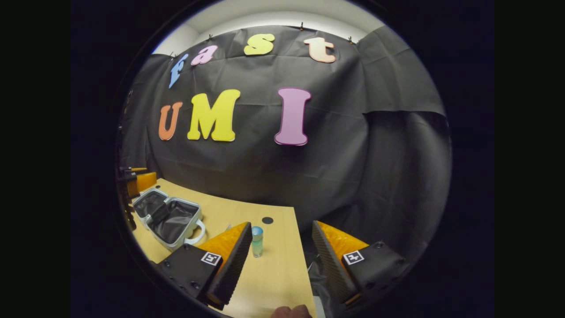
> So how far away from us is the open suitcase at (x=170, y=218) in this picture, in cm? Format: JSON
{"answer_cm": 47.1}
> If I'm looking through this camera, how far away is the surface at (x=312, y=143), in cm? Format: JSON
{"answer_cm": 70.1}
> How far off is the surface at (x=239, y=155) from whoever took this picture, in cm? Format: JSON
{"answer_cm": 72.7}
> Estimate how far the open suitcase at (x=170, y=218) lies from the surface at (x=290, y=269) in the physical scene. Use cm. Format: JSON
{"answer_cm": 55.0}
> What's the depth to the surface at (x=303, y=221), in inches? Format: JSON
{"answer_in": 33.9}
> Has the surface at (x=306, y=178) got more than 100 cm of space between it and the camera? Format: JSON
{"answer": false}
